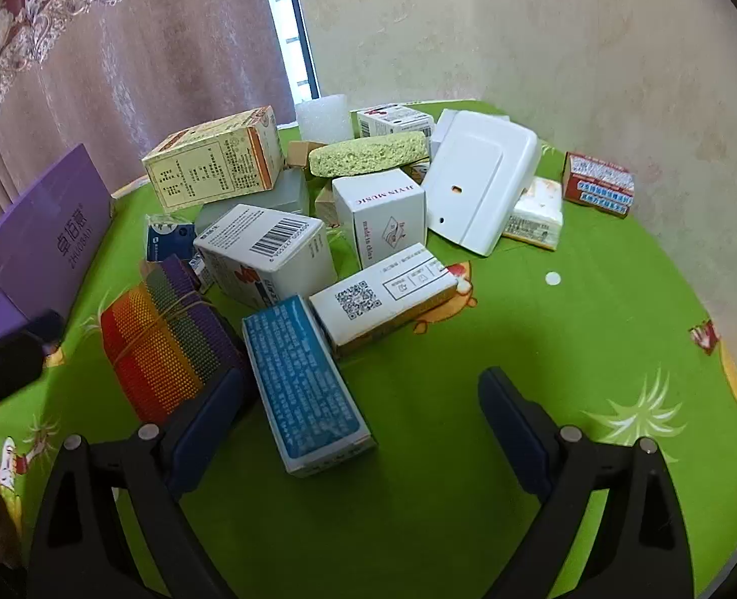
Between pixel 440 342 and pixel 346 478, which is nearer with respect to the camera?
pixel 346 478

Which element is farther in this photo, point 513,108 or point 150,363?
point 513,108

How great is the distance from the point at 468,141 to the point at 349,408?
17.4 cm

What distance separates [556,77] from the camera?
215 millimetres

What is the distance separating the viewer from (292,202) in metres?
0.20

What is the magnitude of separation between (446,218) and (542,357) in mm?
102

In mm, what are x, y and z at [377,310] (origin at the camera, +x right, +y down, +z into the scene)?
(4, 5, 149)

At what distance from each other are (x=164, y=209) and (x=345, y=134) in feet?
0.57

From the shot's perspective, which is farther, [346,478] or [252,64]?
[252,64]

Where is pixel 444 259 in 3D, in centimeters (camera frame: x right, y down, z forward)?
(4.7, -2.5, 18.8)

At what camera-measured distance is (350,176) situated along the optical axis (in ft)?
0.61

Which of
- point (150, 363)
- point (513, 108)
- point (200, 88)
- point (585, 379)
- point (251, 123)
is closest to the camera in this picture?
point (150, 363)

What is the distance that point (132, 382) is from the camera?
0.10m

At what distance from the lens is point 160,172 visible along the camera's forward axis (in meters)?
0.18

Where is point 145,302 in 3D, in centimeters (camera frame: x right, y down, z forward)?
(-10.3, 0.2, 11.7)

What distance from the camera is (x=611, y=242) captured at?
7.57 inches

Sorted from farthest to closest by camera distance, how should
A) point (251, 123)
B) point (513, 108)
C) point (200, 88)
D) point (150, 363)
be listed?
point (200, 88) > point (513, 108) > point (251, 123) > point (150, 363)

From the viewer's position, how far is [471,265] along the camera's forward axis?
18.4cm

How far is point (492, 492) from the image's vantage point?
108 mm

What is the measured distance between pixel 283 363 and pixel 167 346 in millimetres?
52

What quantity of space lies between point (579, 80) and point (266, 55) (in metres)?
0.53

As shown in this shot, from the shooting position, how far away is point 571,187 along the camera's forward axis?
0.20 meters

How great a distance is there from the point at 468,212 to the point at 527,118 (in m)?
0.25
